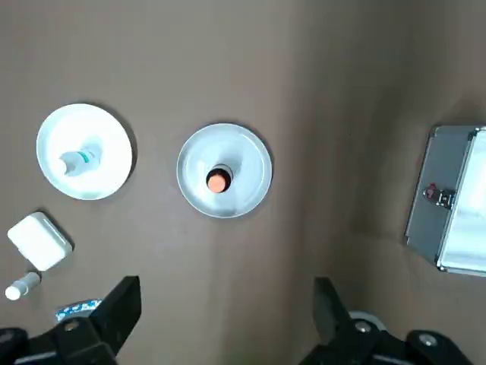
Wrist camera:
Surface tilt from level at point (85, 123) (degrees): 5°
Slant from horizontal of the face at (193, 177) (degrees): 7°
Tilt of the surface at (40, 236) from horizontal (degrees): 5°
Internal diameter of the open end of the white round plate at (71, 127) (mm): 167 millimetres
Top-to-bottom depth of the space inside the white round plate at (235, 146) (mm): 12 millimetres
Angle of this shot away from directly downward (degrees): 10°
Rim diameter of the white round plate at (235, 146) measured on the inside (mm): 171 millimetres
